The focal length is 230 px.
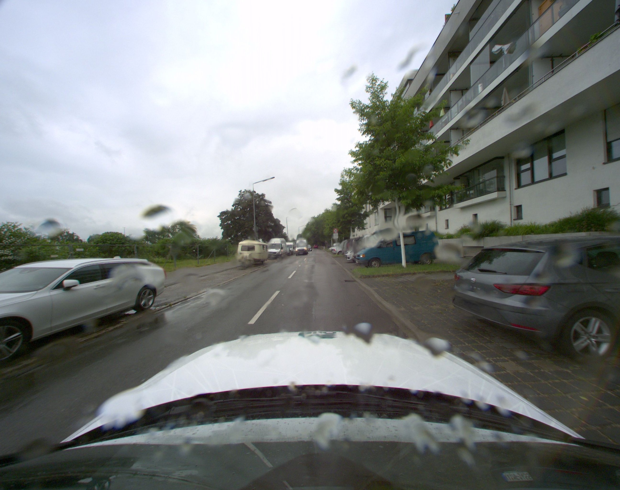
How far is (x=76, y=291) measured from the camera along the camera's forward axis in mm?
4599

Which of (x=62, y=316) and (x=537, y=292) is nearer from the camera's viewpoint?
(x=537, y=292)

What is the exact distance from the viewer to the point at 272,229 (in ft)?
201

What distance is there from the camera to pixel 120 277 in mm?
5711

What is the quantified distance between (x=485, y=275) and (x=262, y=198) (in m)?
66.1

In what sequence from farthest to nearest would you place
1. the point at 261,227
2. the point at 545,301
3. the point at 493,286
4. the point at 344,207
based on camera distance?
the point at 261,227
the point at 344,207
the point at 493,286
the point at 545,301

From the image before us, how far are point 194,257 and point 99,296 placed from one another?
32.3 meters

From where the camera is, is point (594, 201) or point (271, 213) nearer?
point (594, 201)

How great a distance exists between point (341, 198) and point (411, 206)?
1797 cm

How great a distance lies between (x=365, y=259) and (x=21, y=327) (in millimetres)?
11755

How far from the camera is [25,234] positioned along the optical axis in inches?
532

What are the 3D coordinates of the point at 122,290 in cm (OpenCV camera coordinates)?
(-466, 113, 563)

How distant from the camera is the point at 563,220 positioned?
9.65m

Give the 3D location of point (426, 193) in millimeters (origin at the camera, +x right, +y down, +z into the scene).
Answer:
(4836, -2118, 10030)

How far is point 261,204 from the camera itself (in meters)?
62.2

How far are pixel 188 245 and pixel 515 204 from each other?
36.3 metres

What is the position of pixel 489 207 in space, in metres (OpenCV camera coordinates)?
(12.54, -2.54, 16.63)

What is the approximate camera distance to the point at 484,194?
638 inches

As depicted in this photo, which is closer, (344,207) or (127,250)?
(127,250)

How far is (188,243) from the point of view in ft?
109

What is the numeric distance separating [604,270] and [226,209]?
65531 millimetres

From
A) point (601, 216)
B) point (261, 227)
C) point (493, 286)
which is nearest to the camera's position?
point (493, 286)

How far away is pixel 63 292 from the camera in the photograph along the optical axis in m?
4.39
